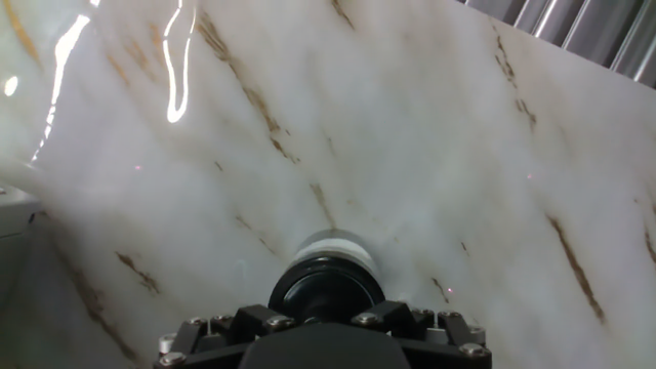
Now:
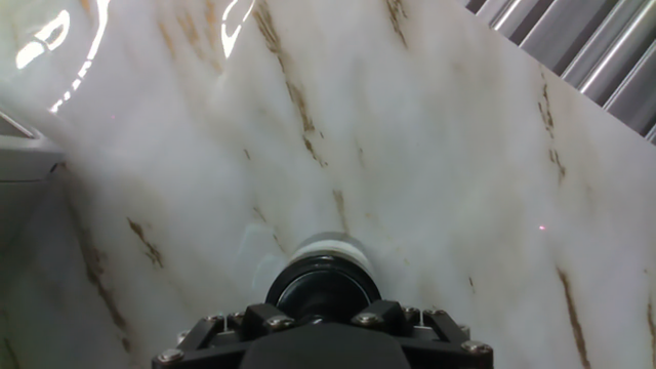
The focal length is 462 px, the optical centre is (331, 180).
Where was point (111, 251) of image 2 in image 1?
[107, 287]
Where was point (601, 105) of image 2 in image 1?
[559, 45]
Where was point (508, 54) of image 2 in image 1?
[456, 14]
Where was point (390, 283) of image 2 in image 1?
[384, 264]
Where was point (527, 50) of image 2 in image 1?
[474, 6]
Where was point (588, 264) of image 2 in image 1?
[577, 206]
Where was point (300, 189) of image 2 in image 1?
[278, 189]
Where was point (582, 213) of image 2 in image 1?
[561, 157]
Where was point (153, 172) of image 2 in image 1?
[131, 202]
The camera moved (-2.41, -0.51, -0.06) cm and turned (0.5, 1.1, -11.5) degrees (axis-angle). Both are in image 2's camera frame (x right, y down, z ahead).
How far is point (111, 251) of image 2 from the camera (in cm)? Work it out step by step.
Match in image 1: (107, 287)
Lens distortion: small
Corrected for the turn = (107, 287) rotated by (-0.5, -1.1, 11.5) degrees = (78, 244)
Shift in x = 78 - 111 = -33 px
Pixels from centre = 78 - 331 = -253 px
Depth = (focal length · move right - pixels from centre · move ahead) / shift = (462 · (-2.41) - (-253) · (-0.06)) / (-33) = (-1113.42 - 15.18) / (-33) = -1128.6 / (-33) = 34.2 cm
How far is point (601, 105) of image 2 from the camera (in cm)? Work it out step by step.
Match in image 1: (559, 45)
Lens distortion: small
Corrected for the turn = (559, 45) rotated by (-0.5, -1.1, 11.5) degrees = (569, 97)
Shift in x = 569 - 601 = -32 px
Pixels from centre = 569 - 331 = 238 px
Depth = (focal length · move right - pixels from centre · move ahead) / shift = (462 · (-2.41) - 238 · (-0.06)) / (-32) = (-1113.42 - (-14.28)) / (-32) = -1099.14 / (-32) = 34.3 cm
